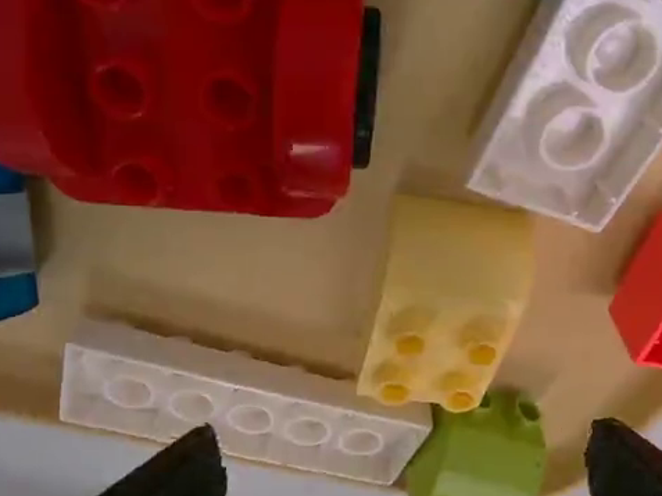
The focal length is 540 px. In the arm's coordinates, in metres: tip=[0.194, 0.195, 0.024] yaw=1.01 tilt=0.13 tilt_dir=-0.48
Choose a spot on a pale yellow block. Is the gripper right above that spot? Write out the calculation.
Pale yellow block: at (457, 273)
Where the gripper would land: (405, 332)
Offset right in the image ~ 0.011 m
Offset up in the image ~ 0.014 m
Image right, in the arm's axes = (cos(yaw), sin(yaw)) = (cos(1.01), sin(1.01)) = (0.532, 0.847)
Image up, in the arm's axes = (-sin(yaw), cos(yaw)) = (-0.847, 0.532)
Move = offset right * image right + offset up * image up = 0.011 * (0.532, 0.847) + 0.014 * (-0.847, 0.532) = (-0.006, 0.017) m
New position = tip + move = (0.194, 0.195) + (-0.006, 0.017) = (0.188, 0.212) m
Distance to move = sqrt((-0.006)**2 + 0.017**2) = 0.018 m
Lined up (within 0.02 m)? 0.018 < 0.02, so yes
